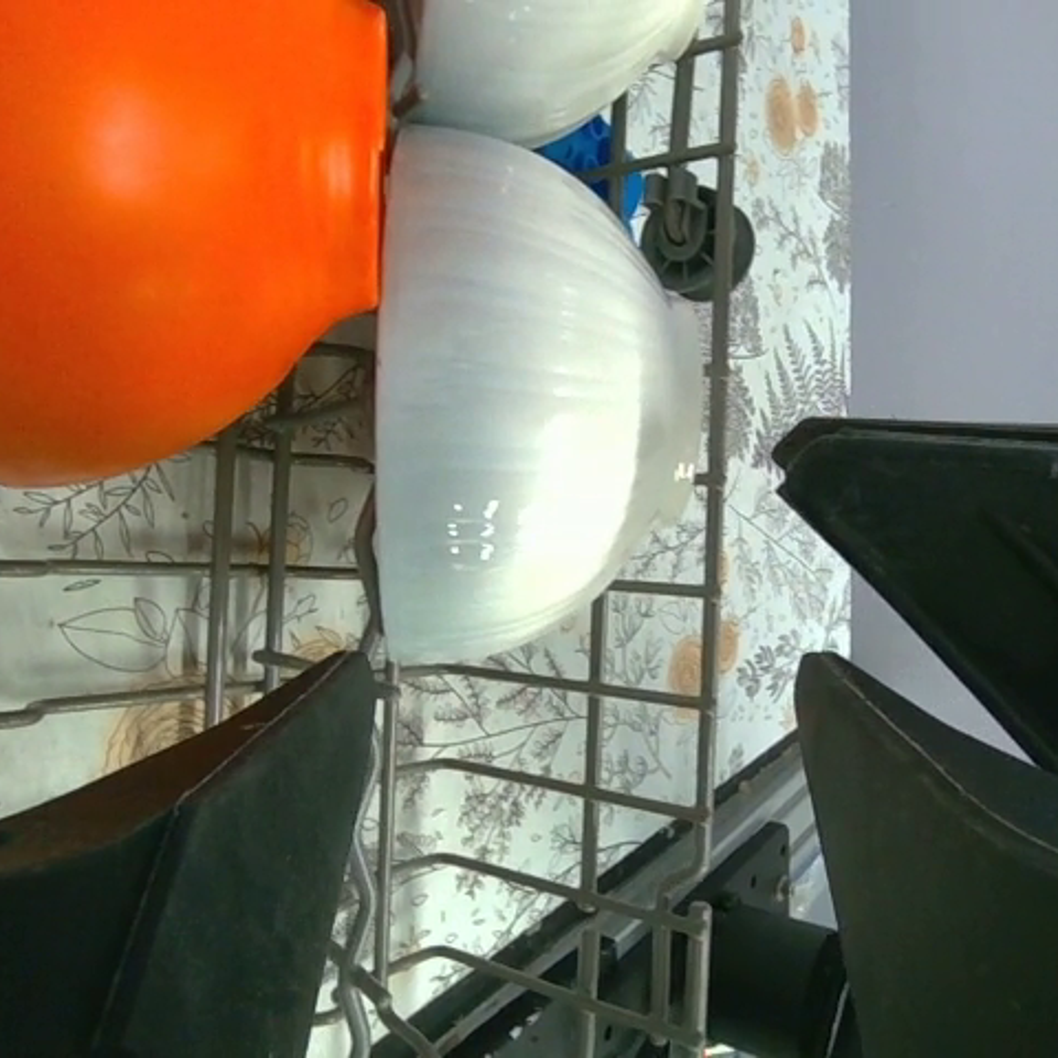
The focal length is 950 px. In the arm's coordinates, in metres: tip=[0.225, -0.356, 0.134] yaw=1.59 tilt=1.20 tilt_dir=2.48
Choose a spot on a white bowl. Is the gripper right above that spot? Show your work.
White bowl: pixel (536, 336)
Going straight down, the gripper lands at: (133, 604)
Error right in the picture ≈ 0.014 m
Error up in the picture ≈ 0.054 m
Picture right, in the arm's axes = (cos(yaw), sin(yaw)) = (cos(1.59), sin(1.59)) = (-0.019, 1.000)
Picture up, in the arm's axes = (-sin(yaw), cos(yaw)) = (-1.000, -0.019)
Move = error right × picture right + error up × picture up = 0.014 × (-0.019, 1.000) + 0.054 × (-1.000, -0.019) = (-0.054, 0.013) m
Goal = tip + move = (0.225, -0.356) + (-0.054, 0.013) = (0.171, -0.343) m
Distance to move = √((-0.054)² + 0.013²) = 0.056 m
Lined up (within 0.02 m)? 0.056 ≥ 0.02, so no
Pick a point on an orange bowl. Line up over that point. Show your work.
Orange bowl: pixel (100, 166)
Going straight down, the gripper lands at: (133, 604)
Error right in the picture ≈ -0.059 m
Error up in the picture ≈ 0.065 m
Picture right, in the arm's axes = (cos(yaw), sin(yaw)) = (cos(1.59), sin(1.59)) = (-0.019, 1.000)
Picture up, in the arm's axes = (-sin(yaw), cos(yaw)) = (-1.000, -0.019)
Move = error right × picture right + error up × picture up = -0.059 × (-0.019, 1.000) + 0.065 × (-1.000, -0.019) = (-0.064, -0.060) m
Goal = tip + move = (0.225, -0.356) + (-0.064, -0.060) = (0.161, -0.416) m
Distance to move = √((-0.064)² + (-0.060)²) = 0.088 m
Lined up before the move (within 0.02 m)? 0.088 ≥ 0.02, so no
